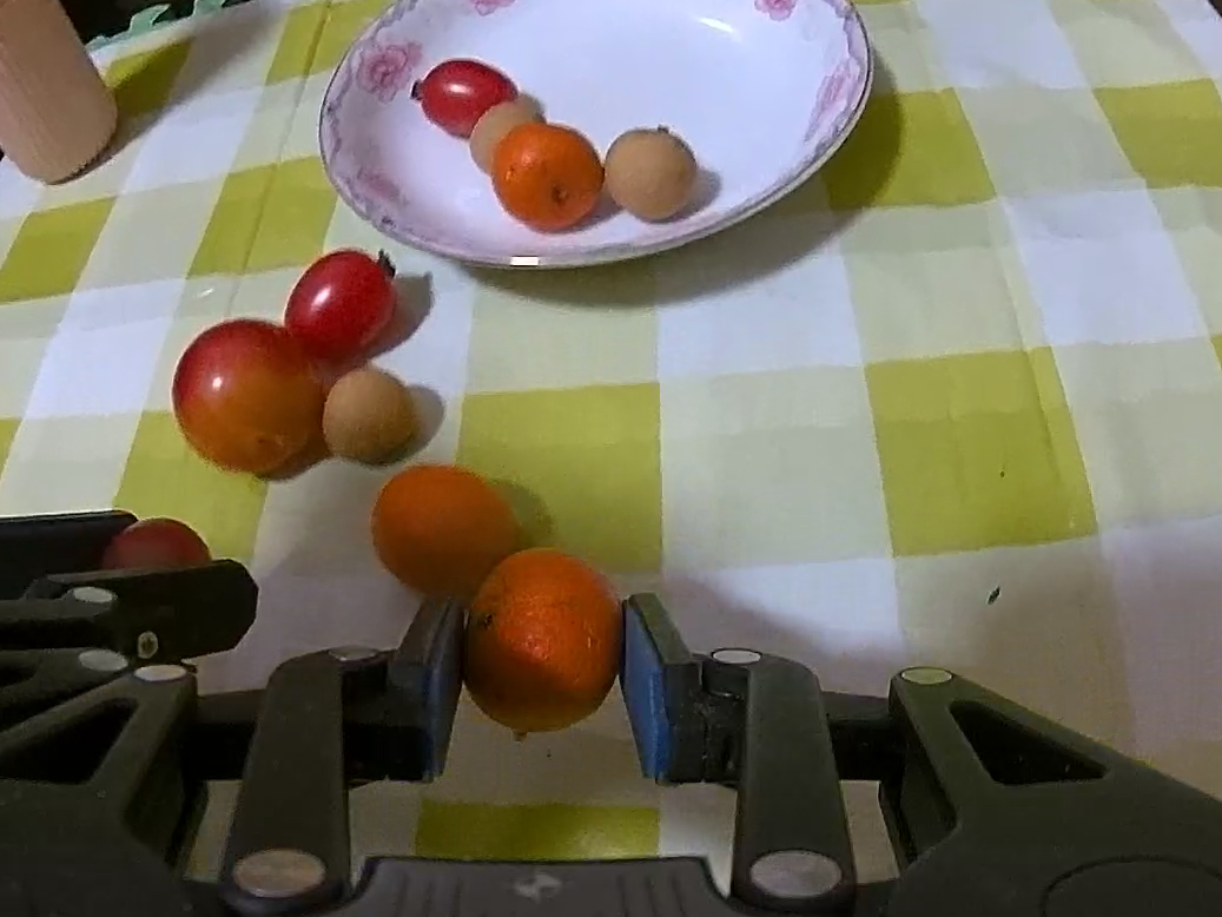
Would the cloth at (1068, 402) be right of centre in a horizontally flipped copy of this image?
No.
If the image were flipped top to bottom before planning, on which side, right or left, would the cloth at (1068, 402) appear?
Right.
